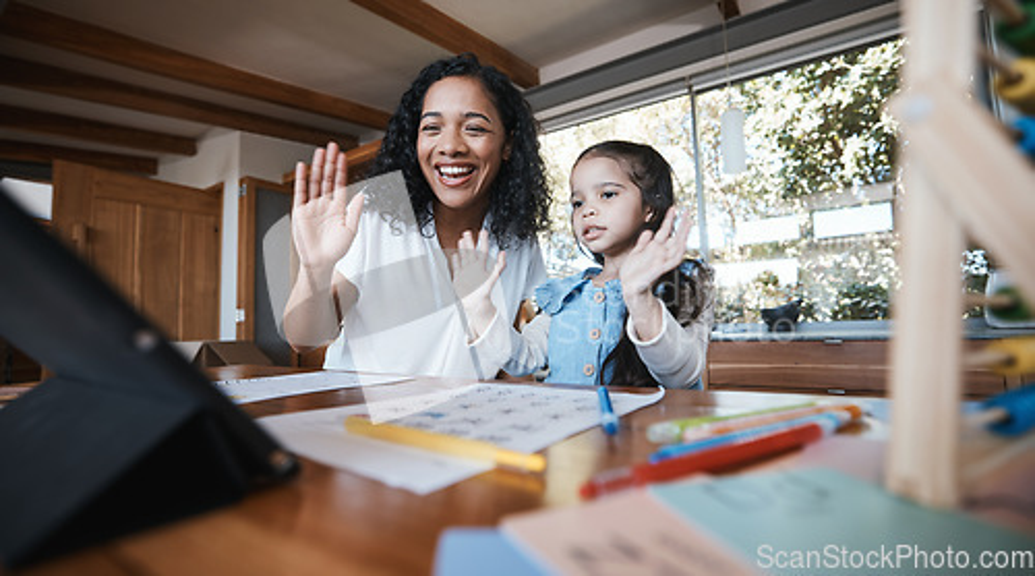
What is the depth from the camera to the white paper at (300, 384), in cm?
78.9
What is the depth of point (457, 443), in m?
0.36
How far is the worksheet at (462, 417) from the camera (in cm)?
45.9
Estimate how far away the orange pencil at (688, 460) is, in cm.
29.6
